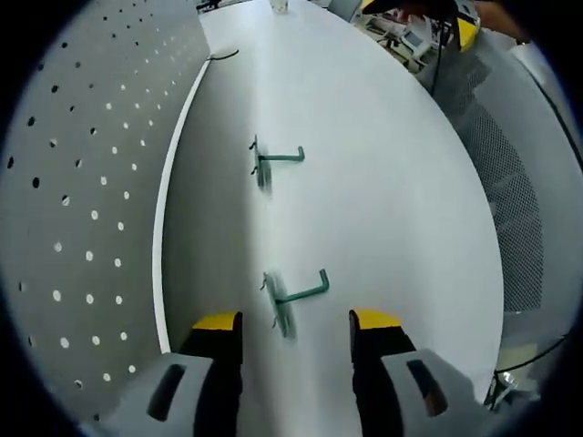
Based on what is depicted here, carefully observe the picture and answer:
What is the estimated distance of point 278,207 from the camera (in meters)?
0.15

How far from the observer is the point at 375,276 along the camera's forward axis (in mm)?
128

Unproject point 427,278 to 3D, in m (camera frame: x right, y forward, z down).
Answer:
(0.108, 0.124, 0.045)

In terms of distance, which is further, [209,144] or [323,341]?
[209,144]

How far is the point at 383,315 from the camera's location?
90 mm

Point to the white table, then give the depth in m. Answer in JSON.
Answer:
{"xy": [391, 181], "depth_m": 0.149}

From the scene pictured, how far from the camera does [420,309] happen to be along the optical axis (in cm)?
11.7

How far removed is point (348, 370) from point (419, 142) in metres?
0.22

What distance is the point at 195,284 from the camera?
5.15 inches

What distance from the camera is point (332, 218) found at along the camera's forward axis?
0.14 m

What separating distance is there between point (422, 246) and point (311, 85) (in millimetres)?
214

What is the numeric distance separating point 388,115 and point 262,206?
0.17 metres

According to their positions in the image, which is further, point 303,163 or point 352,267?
point 303,163

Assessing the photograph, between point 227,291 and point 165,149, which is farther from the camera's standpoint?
point 165,149

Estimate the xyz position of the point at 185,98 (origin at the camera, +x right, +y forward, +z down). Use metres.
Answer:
(-0.143, 0.185, -0.162)

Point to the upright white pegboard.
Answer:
[83, 181]

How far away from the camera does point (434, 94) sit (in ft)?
0.63

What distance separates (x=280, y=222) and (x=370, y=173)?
8.7 centimetres

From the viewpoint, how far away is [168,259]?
13.7cm
